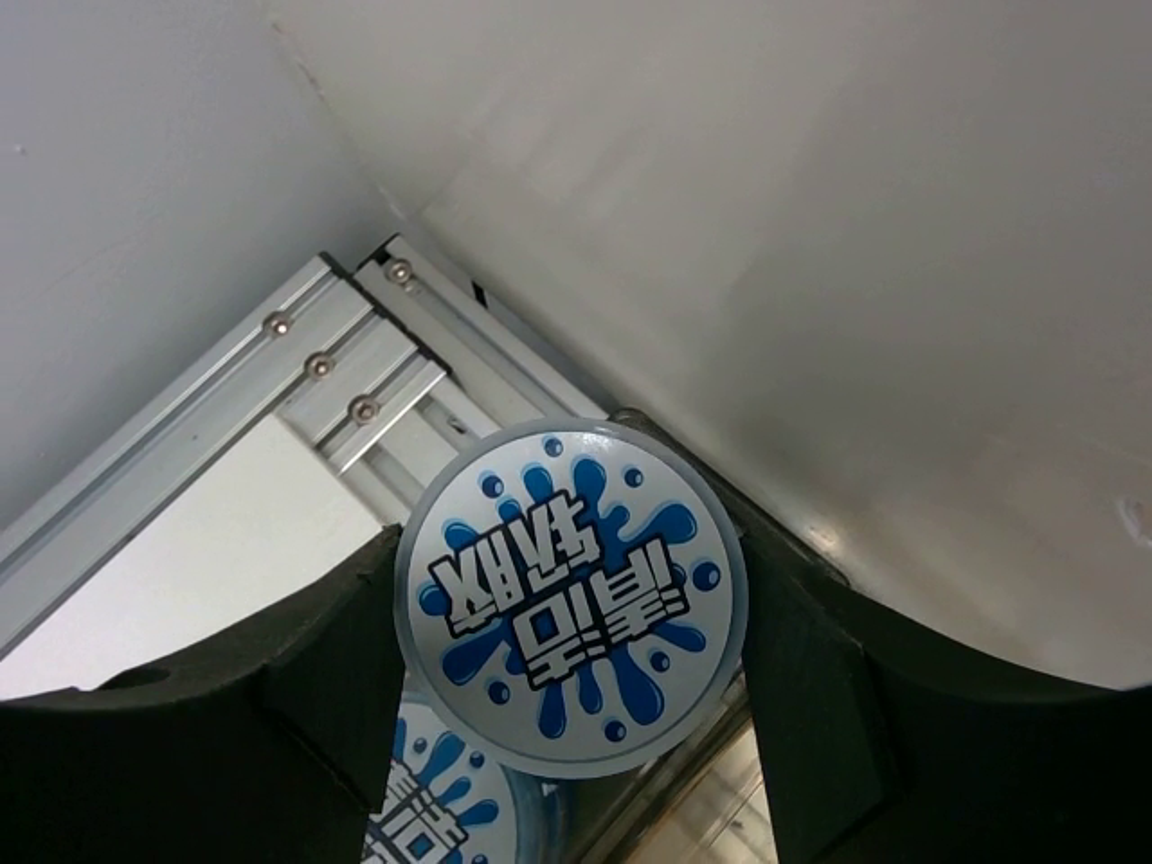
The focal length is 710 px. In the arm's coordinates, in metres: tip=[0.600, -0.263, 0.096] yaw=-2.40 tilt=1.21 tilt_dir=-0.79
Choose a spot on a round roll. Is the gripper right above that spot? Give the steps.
Round roll: at (567, 596)
Where the gripper would land: (575, 543)
Error right in the picture ≈ 0.002 m
Error up in the picture ≈ -0.015 m
Picture right, in the arm's axes = (cos(yaw), sin(yaw)) = (cos(-2.40), sin(-2.40)) = (-0.737, -0.675)
Picture up, in the arm's axes = (-sin(yaw), cos(yaw)) = (0.675, -0.737)
Move = error right × picture right + error up × picture up = 0.002 × (-0.737, -0.675) + (-0.015) × (0.675, -0.737) = (-0.012, 0.010) m
Goal = tip + move = (0.600, -0.263) + (-0.012, 0.010) = (0.588, -0.253) m
Length of the move = √((-0.012)² + 0.010²) = 0.016 m
Lined up (within 0.02 m)? 0.016 < 0.02, so yes
